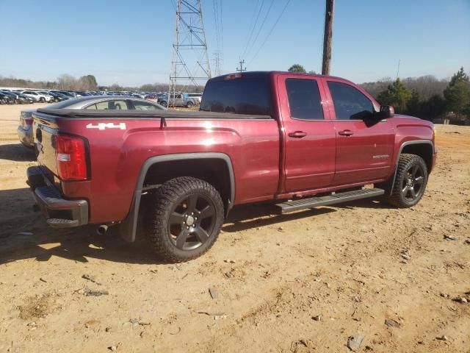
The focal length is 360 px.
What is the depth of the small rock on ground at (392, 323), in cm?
268.8
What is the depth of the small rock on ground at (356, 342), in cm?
245.9
